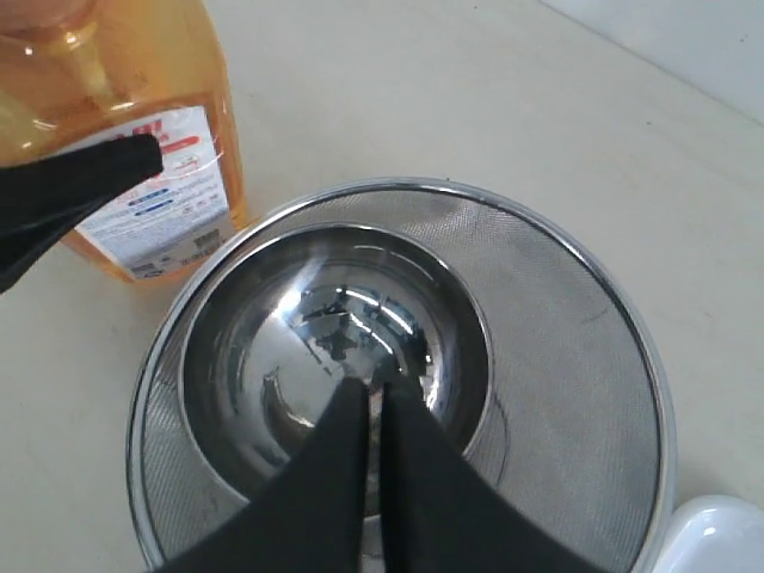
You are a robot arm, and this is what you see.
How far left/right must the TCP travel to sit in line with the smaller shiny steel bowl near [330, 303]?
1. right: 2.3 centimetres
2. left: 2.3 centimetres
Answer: 2.
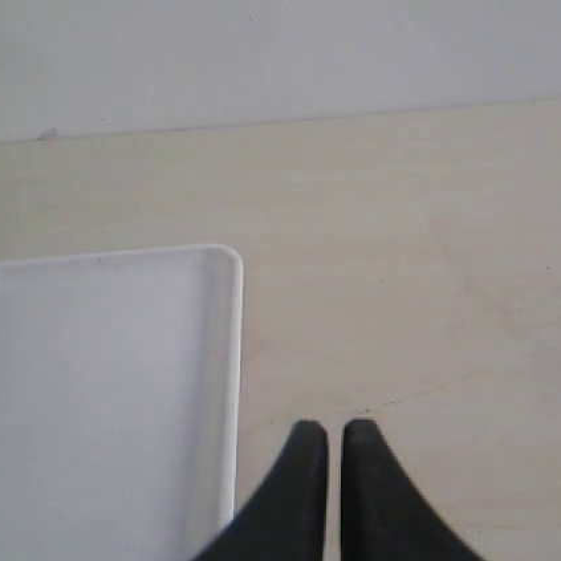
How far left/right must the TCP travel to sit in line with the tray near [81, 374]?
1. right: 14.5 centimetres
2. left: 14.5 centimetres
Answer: 2.
